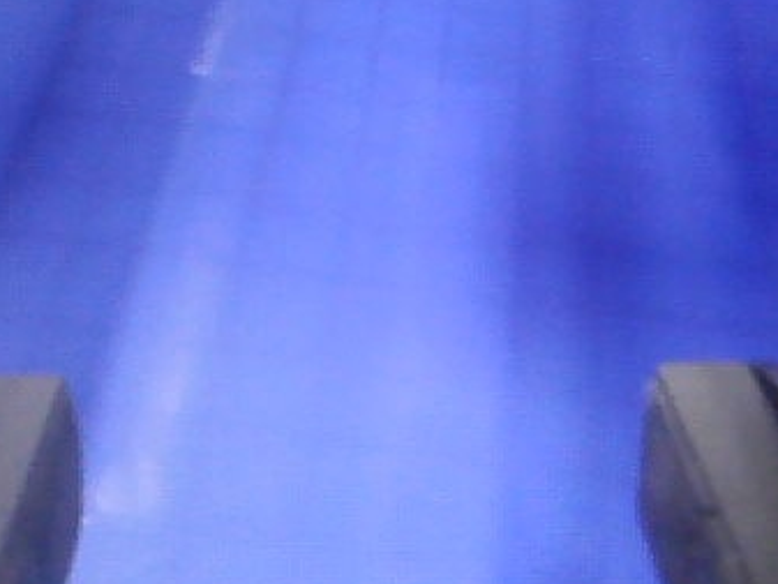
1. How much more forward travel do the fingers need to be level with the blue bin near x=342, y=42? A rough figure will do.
That'd be 0.36 m.
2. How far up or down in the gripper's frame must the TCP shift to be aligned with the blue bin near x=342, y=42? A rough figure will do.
It's 0.07 m down in the gripper's frame.
